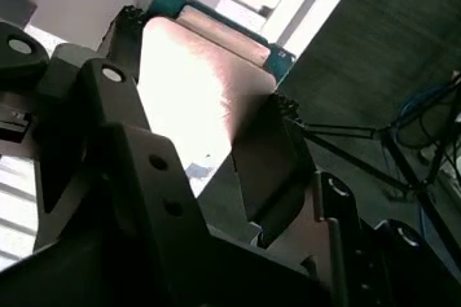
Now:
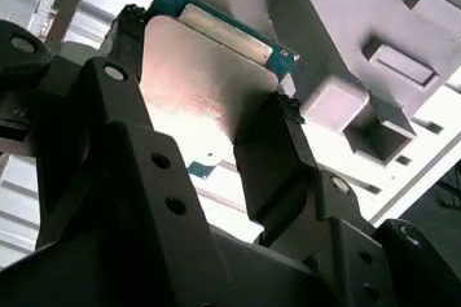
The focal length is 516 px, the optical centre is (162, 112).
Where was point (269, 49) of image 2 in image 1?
moved
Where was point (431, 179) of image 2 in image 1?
hidden
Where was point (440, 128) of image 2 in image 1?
hidden
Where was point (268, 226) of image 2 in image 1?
on the gripper
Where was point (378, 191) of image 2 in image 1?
hidden
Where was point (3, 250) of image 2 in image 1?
out of view
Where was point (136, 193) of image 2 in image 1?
on the gripper
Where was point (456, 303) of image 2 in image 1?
on the gripper
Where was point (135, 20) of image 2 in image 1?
on the gripper
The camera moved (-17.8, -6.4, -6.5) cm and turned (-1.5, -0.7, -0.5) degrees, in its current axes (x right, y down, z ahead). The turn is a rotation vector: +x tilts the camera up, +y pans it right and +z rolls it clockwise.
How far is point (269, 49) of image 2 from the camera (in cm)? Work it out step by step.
Match in image 1: it moved, so can't triangulate
Estimated depth ≈ 14.4 cm
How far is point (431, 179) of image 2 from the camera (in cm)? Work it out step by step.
Match in image 1: hidden, so can't triangulate
Estimated depth ≈ 47.0 cm
